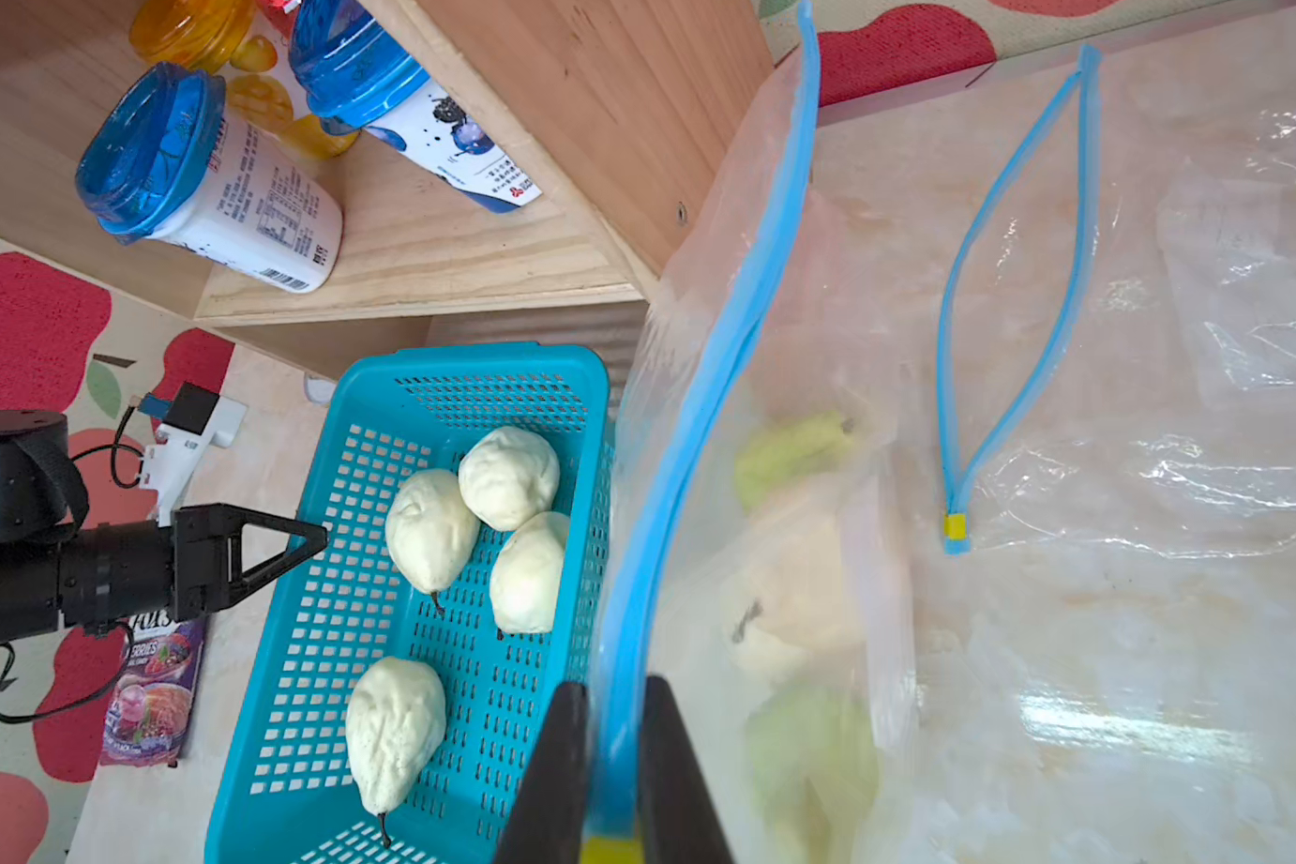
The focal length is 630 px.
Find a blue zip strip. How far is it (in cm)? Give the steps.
Pixel: (958, 481)
Edges: (945, 500), (1095, 50)
Apparent size = sqrt((1095 - 945)**2 + (500 - 50)**2) = 474 px
Real size ~ 29.9 cm
Distance from the camera = focal length * real size / apparent size = 630 * 29.9 / 474 = 39.7 cm
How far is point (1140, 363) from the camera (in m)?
0.354
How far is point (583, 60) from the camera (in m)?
0.213
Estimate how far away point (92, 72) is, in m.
0.416
